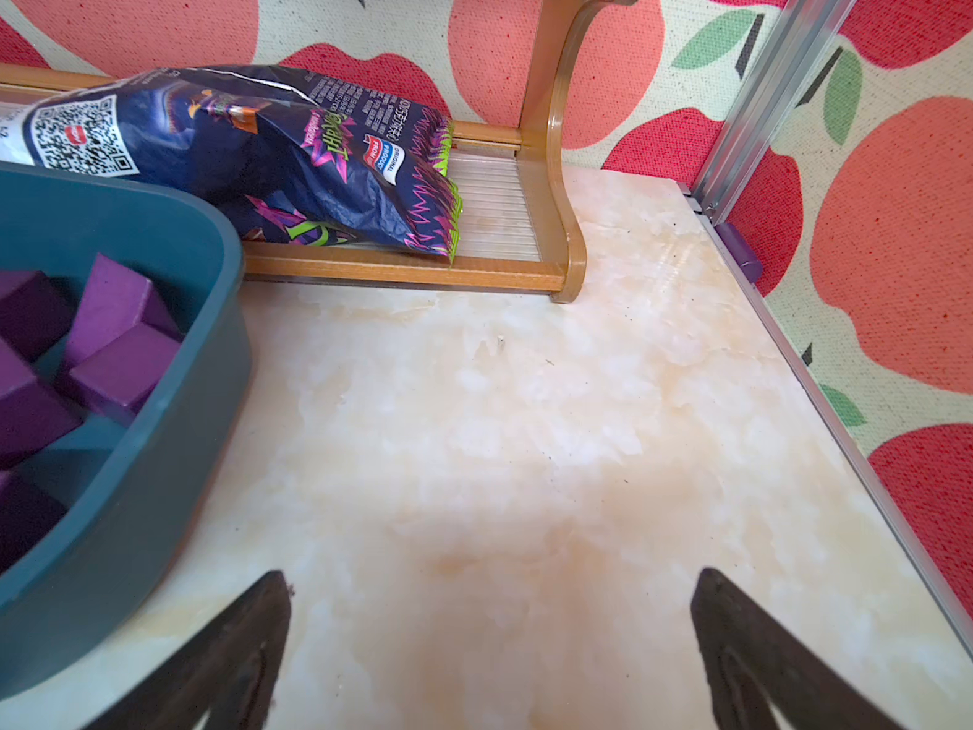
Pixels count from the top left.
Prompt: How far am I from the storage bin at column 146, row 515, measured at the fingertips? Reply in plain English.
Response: My estimate: 10.2 centimetres.

